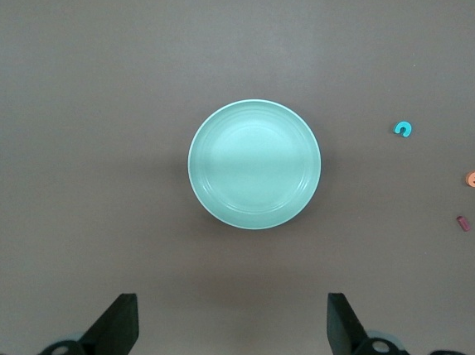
Q: Determine the left-right offset of the green plate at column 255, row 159 from the fingertips. Use a full sentence.
A: To line the gripper up with the green plate, it needs to move 0.013 metres to the right.
